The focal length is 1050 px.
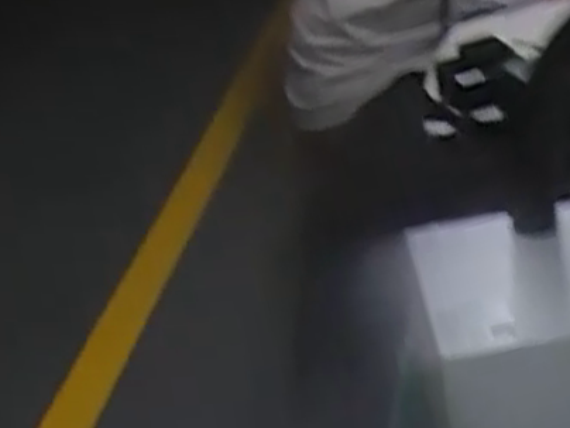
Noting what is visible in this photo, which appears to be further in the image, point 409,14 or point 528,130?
point 409,14

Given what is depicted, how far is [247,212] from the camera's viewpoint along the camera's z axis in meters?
1.585

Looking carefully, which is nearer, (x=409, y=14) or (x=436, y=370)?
(x=436, y=370)

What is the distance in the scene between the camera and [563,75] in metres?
0.878

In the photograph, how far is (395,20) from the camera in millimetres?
1365

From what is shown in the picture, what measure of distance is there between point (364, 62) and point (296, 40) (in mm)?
112

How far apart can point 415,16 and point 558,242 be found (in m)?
0.756

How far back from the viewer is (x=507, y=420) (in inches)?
22.52

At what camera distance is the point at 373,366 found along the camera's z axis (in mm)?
1517

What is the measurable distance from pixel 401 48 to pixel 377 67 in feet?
0.174

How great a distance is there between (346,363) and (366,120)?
0.355 meters

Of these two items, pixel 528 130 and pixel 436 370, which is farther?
pixel 528 130

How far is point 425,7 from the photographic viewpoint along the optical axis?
1316 millimetres

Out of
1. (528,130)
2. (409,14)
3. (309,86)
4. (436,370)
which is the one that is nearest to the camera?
(436,370)

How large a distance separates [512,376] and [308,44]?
37.82 inches

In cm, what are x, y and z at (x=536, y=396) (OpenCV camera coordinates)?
(13.7, 9.9, 56.5)

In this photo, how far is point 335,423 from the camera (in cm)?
161.8

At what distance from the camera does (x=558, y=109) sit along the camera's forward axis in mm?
901

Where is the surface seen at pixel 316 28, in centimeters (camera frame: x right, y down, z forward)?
(4.4, -25.6, 146.1)

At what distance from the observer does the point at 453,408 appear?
1.858ft

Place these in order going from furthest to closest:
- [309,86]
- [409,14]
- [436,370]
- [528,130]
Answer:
[309,86], [409,14], [528,130], [436,370]

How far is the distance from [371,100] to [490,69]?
46.4 cm

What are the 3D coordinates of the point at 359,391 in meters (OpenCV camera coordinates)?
(0.110, 0.264, 1.552)
